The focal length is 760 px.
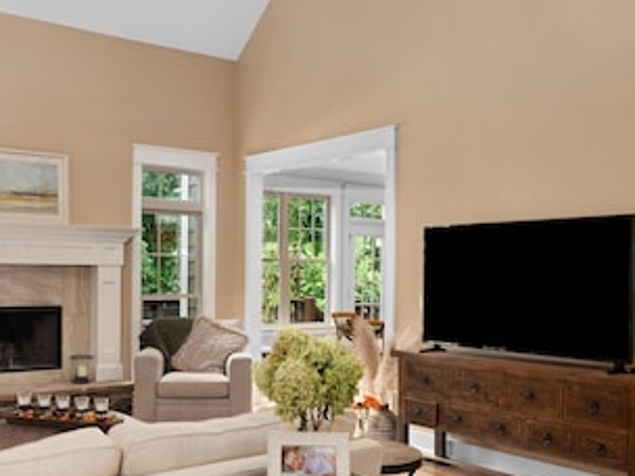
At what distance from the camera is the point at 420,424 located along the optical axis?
4.99 m

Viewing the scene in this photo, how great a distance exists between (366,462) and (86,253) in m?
4.44

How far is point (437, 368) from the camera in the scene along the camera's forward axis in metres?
4.91

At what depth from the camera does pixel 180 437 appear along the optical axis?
7.05 ft

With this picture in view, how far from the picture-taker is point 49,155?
632cm

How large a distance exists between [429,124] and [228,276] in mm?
2792

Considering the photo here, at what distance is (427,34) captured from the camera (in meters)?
5.63

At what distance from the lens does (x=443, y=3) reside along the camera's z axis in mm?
5521

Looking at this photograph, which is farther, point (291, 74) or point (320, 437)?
point (291, 74)

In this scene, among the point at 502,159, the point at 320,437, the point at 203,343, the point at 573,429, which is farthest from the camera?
the point at 203,343

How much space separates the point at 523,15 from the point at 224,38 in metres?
3.21

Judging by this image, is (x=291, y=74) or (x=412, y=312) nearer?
(x=412, y=312)

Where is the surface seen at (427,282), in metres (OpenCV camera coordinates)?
(0.73, 0.31, 5.23)

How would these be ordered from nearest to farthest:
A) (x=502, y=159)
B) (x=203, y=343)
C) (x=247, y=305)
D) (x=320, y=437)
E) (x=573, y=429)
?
1. (x=320, y=437)
2. (x=573, y=429)
3. (x=502, y=159)
4. (x=203, y=343)
5. (x=247, y=305)

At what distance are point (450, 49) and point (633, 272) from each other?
2.06m

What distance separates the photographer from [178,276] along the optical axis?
737cm

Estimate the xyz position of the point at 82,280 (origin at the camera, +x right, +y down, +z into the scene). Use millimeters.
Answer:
(-2081, 378, 6505)

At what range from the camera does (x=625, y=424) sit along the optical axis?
399cm

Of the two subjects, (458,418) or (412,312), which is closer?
(458,418)

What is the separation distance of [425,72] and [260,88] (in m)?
2.14

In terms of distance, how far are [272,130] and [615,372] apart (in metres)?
3.91

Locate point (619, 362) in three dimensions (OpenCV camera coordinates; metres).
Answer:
(1.58, 0.67, 4.20)

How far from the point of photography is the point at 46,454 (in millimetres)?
1889
